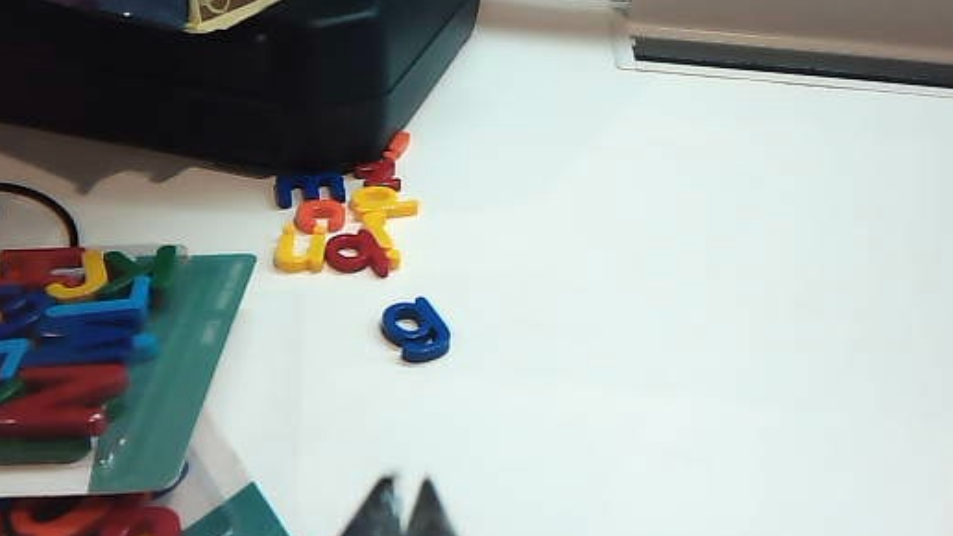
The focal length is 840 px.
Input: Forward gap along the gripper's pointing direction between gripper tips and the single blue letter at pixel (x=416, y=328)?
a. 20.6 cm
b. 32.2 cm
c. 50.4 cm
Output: a. 20.6 cm
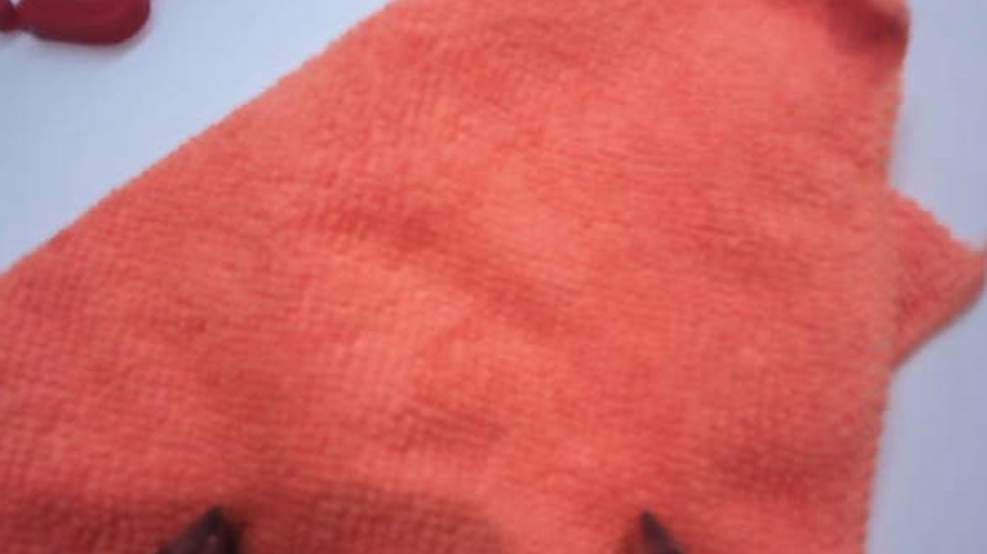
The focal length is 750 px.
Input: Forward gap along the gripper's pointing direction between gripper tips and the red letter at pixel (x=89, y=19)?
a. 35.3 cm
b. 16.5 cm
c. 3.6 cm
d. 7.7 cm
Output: d. 7.7 cm
